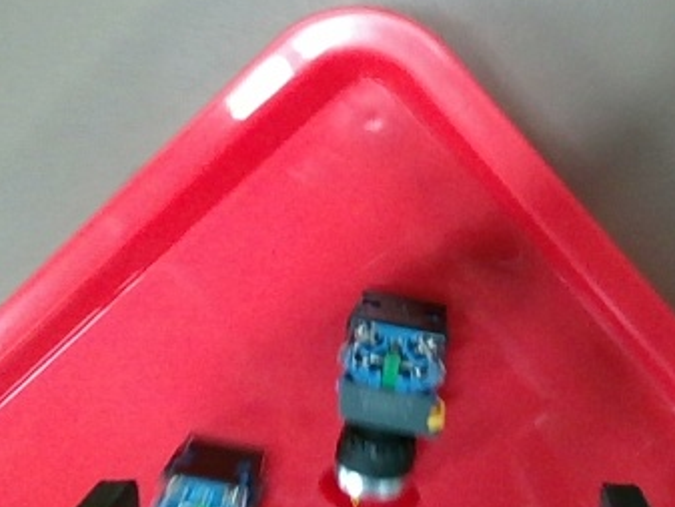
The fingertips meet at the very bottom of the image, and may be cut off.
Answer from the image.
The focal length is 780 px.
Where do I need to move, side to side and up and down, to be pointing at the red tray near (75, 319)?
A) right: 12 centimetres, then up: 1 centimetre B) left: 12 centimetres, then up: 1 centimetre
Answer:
B) left: 12 centimetres, then up: 1 centimetre
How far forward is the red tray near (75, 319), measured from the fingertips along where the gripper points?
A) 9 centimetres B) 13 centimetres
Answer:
B) 13 centimetres
